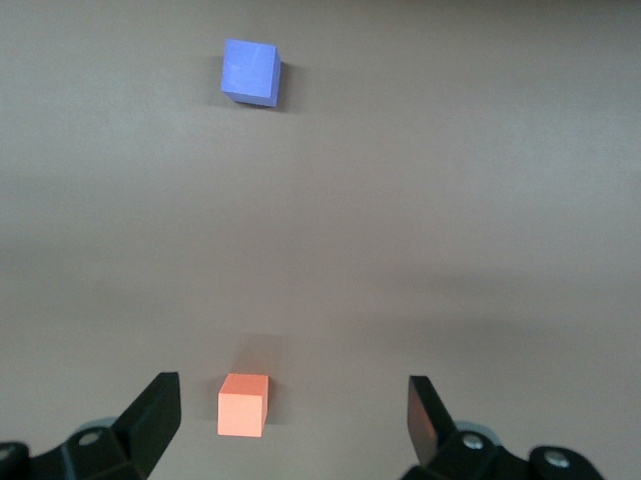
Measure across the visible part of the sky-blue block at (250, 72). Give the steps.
True span ≈ 6.8 cm
Edges: (247, 102), (254, 43)
Span in the image = sqrt((254 - 247)^2 + (102 - 43)^2) = 59 px
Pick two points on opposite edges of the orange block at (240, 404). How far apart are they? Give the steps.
True span ≈ 6.7 cm
Edges: (218, 403), (267, 406)
Span in the image = sqrt((267 - 218)^2 + (406 - 403)^2) = 49 px
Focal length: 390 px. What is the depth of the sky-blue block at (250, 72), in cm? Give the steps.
Depth = focal length * true span / span in the image = 390 * 6.8 / 59 = 44.9 cm
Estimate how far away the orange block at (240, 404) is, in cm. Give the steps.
Depth = focal length * true span / span in the image = 390 * 6.7 / 49 = 53.3 cm
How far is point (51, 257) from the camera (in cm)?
54.5
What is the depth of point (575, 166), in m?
0.531
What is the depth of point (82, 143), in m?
0.520
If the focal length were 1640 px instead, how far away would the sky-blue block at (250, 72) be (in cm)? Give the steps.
Depth = focal length * true span / span in the image = 1640 * 6.8 / 59 = 189.0 cm
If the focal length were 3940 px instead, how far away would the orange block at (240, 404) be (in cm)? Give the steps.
Depth = focal length * true span / span in the image = 3940 * 6.7 / 49 = 538.7 cm
